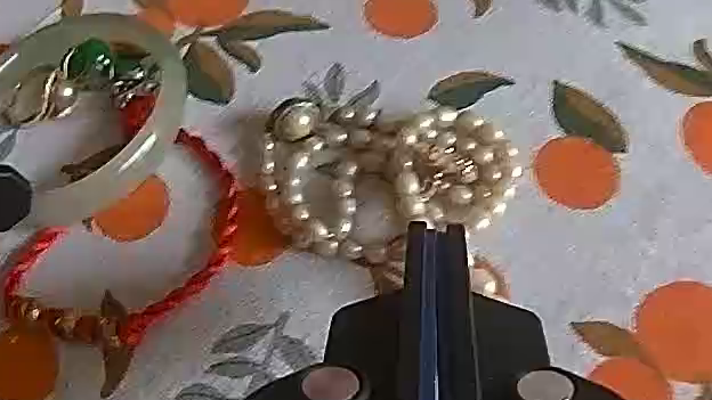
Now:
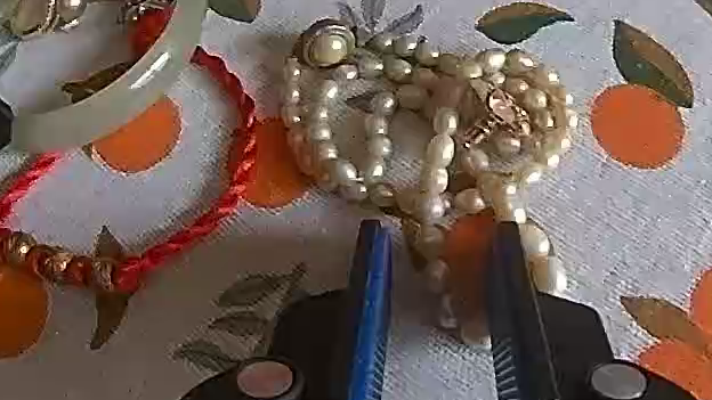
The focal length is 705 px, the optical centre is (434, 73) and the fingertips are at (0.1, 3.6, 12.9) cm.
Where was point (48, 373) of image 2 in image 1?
out of view
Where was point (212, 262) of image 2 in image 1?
[205, 316]
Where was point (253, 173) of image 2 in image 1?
[236, 236]
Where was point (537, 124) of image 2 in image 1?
[486, 177]
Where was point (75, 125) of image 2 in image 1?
[75, 202]
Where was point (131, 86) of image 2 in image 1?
[124, 165]
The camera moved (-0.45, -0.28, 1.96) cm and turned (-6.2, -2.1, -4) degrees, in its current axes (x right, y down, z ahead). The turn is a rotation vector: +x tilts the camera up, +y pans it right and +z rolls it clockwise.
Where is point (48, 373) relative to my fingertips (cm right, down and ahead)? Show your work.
Same point in image 1: out of view, so can't triangulate
Estimated depth ≈ 11.4 cm
Right of the camera ≈ -7.6 cm
Down from the camera ≈ 5.9 cm
From the fingertips = (right, down, depth) − fingertips = (-7.6, 5.9, 11.4) − (0.1, 3.6, 12.9) = (-7.7, 2.3, -1.5) cm
Between the fingers? no
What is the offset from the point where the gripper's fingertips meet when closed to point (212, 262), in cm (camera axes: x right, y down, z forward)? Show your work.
Same point in image 1: (205, 316)
Lens distortion: too large to triangulate
Estimated depth ≈ 12.9 cm
Right of the camera ≈ -4.3 cm
Down from the camera ≈ 3.7 cm
From the fingertips = (right, down, depth) − fingertips = (-4.3, 3.7, 12.9) − (0.1, 3.6, 12.9) = (-4.4, 0.1, 0.0) cm
Between the fingers? maybe
